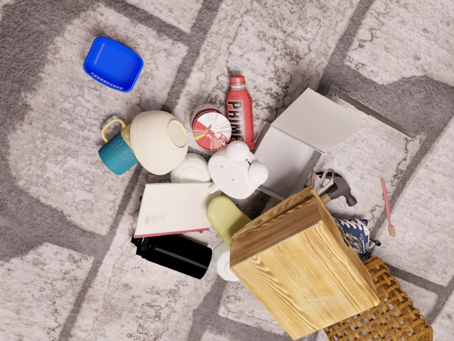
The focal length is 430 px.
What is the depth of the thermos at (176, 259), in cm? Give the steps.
Opposite edges: (132, 236), (209, 264)
Physical span parallel to the image plane: about 20.9 cm
Span in pixels = sqrt((209 - 132)^2 + (264 - 236)^2) = 82 px
Distance from the camera = focal length * physical span / span in pixels = 430 * 20.9 / 82 = 109.6 cm
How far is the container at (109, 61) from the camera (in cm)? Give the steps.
Opposite edges: (88, 52), (138, 76)
Physical span parallel to the image plane: about 12.5 cm
Span in pixels = sqrt((138 - 88)^2 + (76 - 52)^2) = 55 px
Distance from the camera = focal length * physical span / span in pixels = 430 * 12.5 / 55 = 97.7 cm
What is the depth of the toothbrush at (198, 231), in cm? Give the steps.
Opposite edges: (139, 196), (208, 230)
Physical span parallel to the image plane: about 19.7 cm
Span in pixels = sqrt((208 - 139)^2 + (230 - 196)^2) = 77 px
Distance from the camera = focal length * physical span / span in pixels = 430 * 19.7 / 77 = 110.0 cm
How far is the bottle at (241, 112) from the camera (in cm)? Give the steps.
Opposite edges: (243, 76), (249, 148)
Physical span parallel to the image plane: about 17.3 cm
Span in pixels = sqrt((249 - 243)^2 + (148 - 76)^2) = 72 px
Distance from the camera = focal length * physical span / span in pixels = 430 * 17.3 / 72 = 103.3 cm
